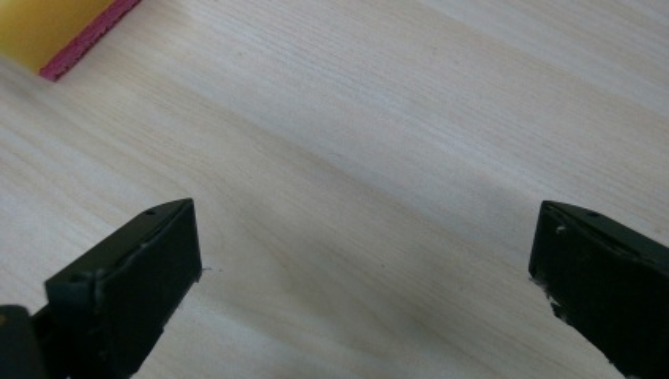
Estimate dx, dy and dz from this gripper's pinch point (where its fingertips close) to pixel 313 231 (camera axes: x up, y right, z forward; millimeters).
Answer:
(-9, -17, 16)

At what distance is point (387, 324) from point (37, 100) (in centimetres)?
16.5

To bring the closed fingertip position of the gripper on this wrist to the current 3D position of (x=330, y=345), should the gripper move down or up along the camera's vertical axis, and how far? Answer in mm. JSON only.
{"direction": "down", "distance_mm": 48}

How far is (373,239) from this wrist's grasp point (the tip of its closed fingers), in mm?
20

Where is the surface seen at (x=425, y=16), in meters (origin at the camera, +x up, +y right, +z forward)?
(0.073, 0.039, 0.145)

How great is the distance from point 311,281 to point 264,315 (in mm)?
20

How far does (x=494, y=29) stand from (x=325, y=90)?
3.00 inches

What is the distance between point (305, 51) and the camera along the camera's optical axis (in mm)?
142

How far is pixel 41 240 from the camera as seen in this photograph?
0.423 feet

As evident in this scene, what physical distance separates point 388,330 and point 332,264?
3.1 cm

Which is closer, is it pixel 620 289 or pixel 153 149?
pixel 620 289

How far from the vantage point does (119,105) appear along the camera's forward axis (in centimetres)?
13.9

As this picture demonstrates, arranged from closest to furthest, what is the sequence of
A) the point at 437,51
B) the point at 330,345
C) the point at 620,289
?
the point at 620,289
the point at 330,345
the point at 437,51

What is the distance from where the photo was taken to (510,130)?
135 mm

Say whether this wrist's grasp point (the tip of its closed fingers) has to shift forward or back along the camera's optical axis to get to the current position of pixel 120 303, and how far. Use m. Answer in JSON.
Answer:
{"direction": "back", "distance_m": 0.052}

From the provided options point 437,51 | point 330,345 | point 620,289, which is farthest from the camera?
point 437,51

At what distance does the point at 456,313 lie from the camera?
0.122 m

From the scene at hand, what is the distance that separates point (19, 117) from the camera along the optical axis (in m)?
0.138

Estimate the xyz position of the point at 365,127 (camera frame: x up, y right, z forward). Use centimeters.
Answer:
(2.4, 1.2, 13.6)

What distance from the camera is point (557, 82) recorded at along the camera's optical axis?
0.454 feet

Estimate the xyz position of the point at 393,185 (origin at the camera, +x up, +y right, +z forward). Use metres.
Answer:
(0.001, 0.023, 0.131)

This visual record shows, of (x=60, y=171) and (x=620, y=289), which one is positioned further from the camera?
(x=60, y=171)

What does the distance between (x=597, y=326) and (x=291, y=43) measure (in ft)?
0.446

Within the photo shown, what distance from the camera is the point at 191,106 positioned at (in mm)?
138

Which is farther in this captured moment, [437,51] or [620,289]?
[437,51]

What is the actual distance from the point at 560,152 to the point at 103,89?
186mm

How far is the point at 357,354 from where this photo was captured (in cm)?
12.0
